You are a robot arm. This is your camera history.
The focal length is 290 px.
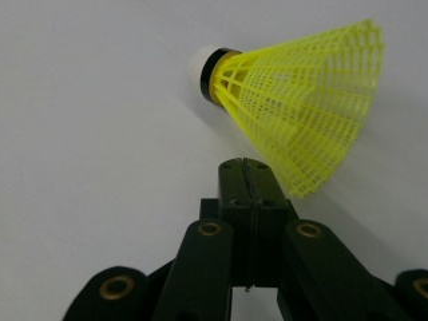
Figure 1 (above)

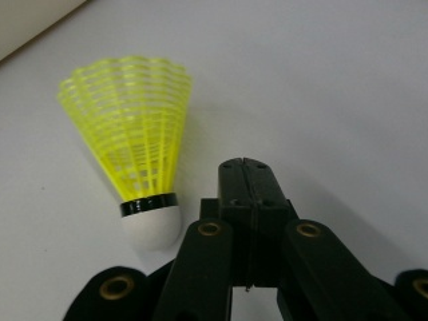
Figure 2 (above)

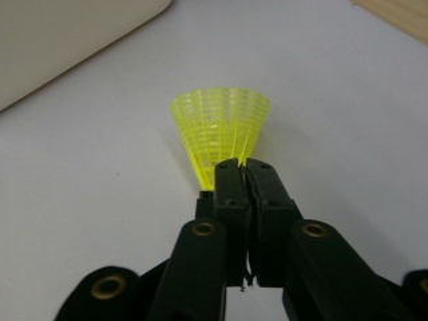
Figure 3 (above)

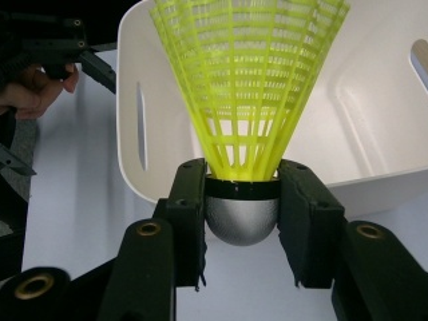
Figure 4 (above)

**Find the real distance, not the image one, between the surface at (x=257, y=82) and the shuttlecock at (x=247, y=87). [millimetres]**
3

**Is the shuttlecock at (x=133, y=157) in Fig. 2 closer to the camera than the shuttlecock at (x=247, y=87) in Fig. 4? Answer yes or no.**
no

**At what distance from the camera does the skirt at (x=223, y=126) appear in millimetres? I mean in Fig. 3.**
166

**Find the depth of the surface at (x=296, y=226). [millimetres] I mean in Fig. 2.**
70

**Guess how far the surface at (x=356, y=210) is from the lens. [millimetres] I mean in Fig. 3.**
181

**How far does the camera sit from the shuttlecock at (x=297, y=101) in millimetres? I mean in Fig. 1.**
85

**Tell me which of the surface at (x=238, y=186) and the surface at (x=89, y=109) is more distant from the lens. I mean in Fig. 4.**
surface at (x=89, y=109)

